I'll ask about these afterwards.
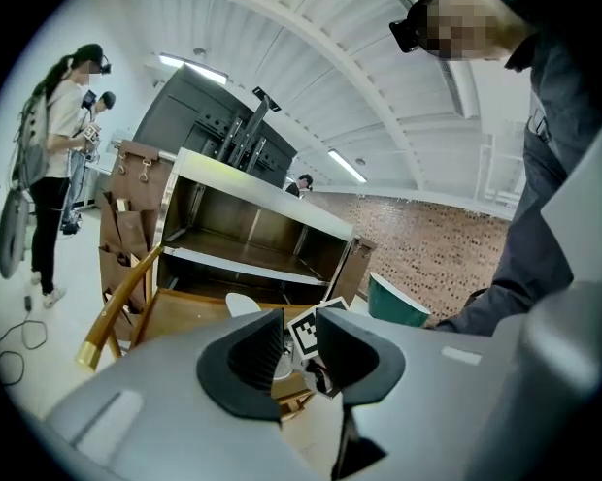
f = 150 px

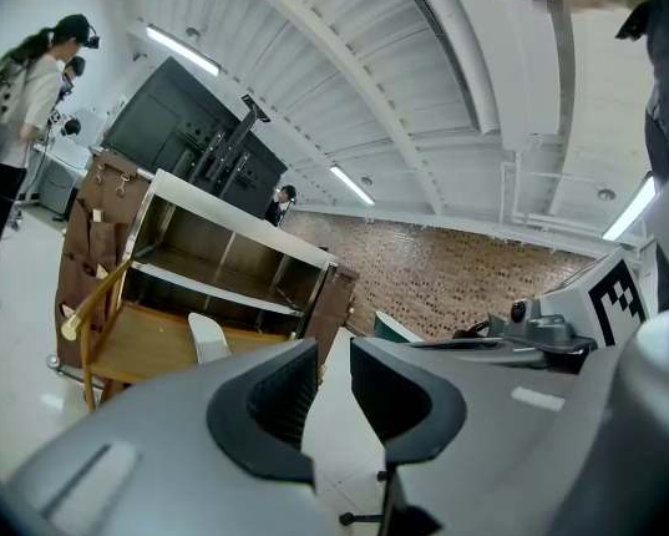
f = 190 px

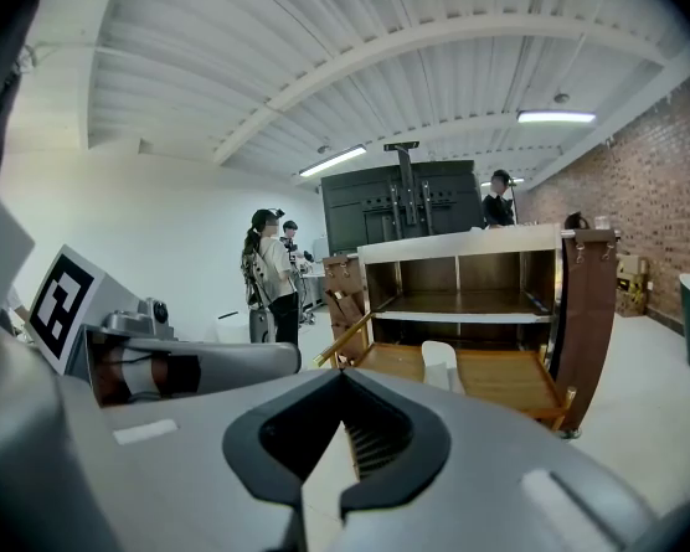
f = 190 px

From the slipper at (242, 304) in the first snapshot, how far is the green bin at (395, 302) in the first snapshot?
Somewhere around 2.48 metres.

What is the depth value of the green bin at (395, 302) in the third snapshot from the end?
Roughly 2.04 metres from the viewpoint.

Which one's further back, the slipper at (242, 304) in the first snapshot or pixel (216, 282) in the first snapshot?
Pixel (216, 282) in the first snapshot, it's more distant.

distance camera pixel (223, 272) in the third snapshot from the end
0.90 metres, roughly.

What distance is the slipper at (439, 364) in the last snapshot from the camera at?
It's about 0.49 metres away.

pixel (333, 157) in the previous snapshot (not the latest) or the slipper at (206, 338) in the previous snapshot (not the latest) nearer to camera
The slipper at (206, 338) in the previous snapshot (not the latest) is nearer.

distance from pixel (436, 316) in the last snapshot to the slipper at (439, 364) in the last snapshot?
0.24 metres or so.

